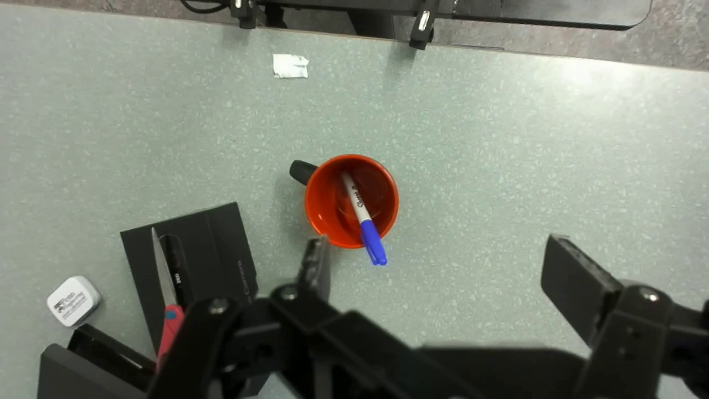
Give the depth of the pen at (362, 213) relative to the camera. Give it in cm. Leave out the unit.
38.9

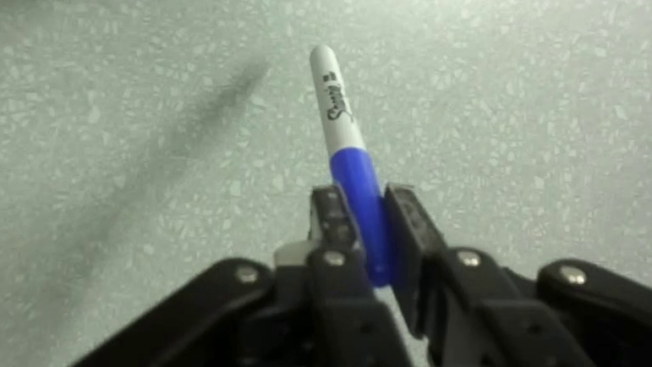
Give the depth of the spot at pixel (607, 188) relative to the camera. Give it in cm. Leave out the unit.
36.2

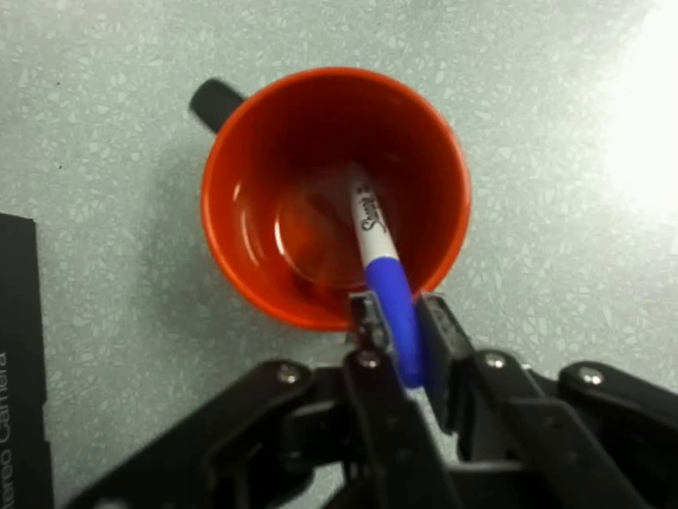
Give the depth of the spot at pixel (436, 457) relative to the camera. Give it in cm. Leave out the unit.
9.2

